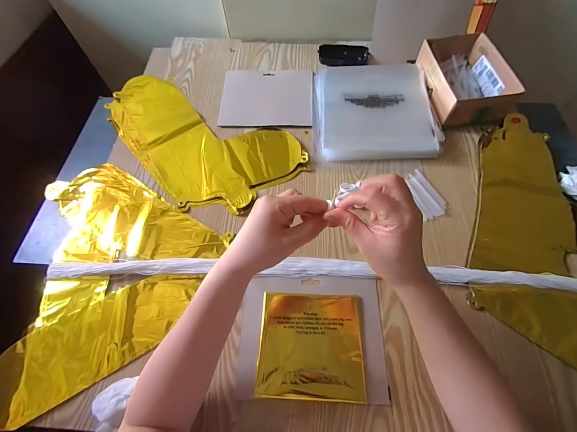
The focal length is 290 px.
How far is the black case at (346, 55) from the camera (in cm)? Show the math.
Edges: (318, 55), (369, 55)
Actual span ≈ 11.5 cm
Span in pixels = 369 - 318 = 51 px
Distance = focal length × actual span / span in pixels = 290 × 11.5 / 51 = 65.4 cm
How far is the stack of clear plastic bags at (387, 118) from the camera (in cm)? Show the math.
Edges: (313, 126), (440, 126)
Actual span ≈ 24.8 cm
Span in pixels = 440 - 313 = 127 px
Distance = focal length × actual span / span in pixels = 290 × 24.8 / 127 = 56.6 cm
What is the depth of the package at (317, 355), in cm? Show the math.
Edges: (258, 353), (362, 353)
Actual span ≈ 14.0 cm
Span in pixels = 362 - 258 = 104 px
Distance = focal length × actual span / span in pixels = 290 × 14.0 / 104 = 39.0 cm
